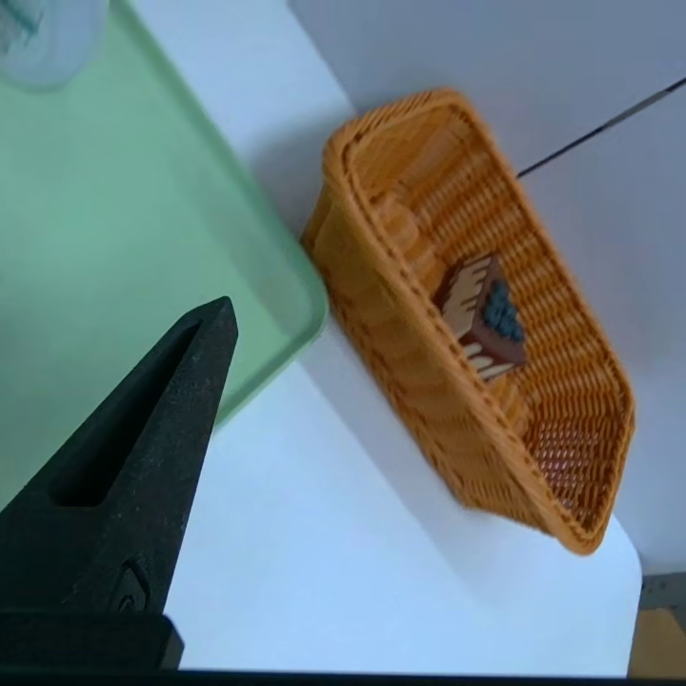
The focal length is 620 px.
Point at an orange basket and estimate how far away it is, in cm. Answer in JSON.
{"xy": [438, 182], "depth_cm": 47.6}
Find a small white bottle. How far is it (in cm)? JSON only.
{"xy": [32, 34], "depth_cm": 26.3}
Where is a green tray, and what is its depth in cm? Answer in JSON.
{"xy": [32, 220], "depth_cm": 27.4}
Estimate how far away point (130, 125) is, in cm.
32.8
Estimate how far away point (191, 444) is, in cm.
9.7
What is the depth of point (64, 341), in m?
0.27
